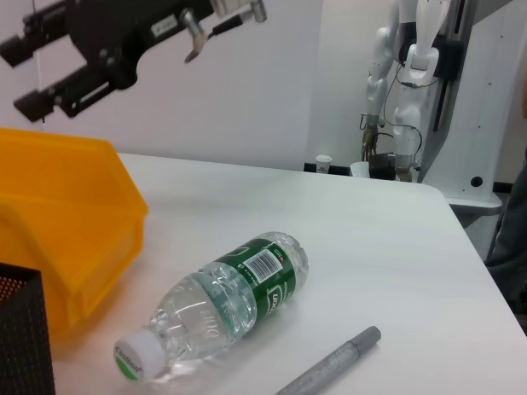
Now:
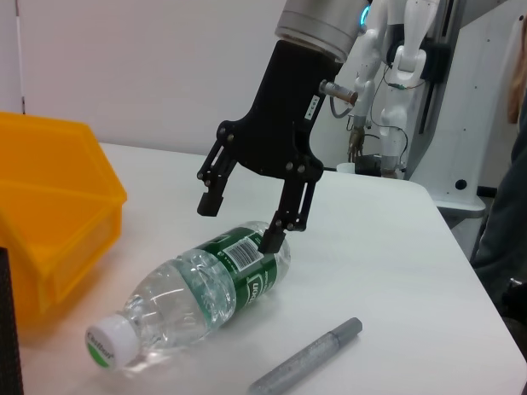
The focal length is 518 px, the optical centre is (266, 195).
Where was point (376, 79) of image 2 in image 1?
[389, 78]
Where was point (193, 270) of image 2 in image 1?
[214, 283]
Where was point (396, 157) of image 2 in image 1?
[411, 155]
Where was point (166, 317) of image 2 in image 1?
[190, 330]
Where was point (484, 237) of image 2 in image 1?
[500, 235]
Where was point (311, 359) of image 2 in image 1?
[332, 369]
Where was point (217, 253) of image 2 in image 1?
[237, 266]
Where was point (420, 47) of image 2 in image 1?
[433, 45]
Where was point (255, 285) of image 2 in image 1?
[275, 296]
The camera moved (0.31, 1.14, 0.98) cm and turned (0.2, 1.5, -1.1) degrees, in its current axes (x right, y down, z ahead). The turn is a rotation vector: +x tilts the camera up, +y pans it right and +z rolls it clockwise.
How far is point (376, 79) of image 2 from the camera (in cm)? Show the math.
In image 1: (389, 78)
Lens distortion: small
With the camera's turn undone = (389, 78) rotated by (-0.2, -1.5, 1.1) degrees = (377, 83)
Shift in y = 83 - 79 = 4 px, too small to triangulate
Estimated depth ≈ 226.4 cm
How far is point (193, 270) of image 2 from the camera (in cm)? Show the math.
In image 1: (214, 283)
Lens distortion: small
With the camera's turn undone = (214, 283) rotated by (-0.2, -1.5, 1.1) degrees = (199, 284)
Shift in y = 284 - 270 = 14 px
Pixels from centre = 284 - 195 = 89 px
Depth = (focal length × move down - pixels from centre × move ahead) / shift = (518 × 1.14 - 89 × 0.98) / 14 = (590.52 - 87.22) / 14 = 503.3 / 14 = 36.0 cm
